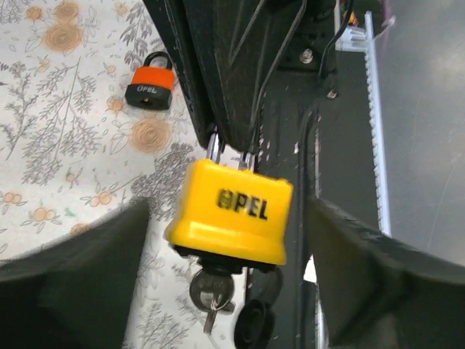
| the yellow padlock seen at (234, 211) width (real) | 4.3 centimetres |
| estimated depth of the key seen at (212, 287) | 13.3 centimetres |
| distance from camera to the orange padlock seen at (150, 87) | 34.4 centimetres |
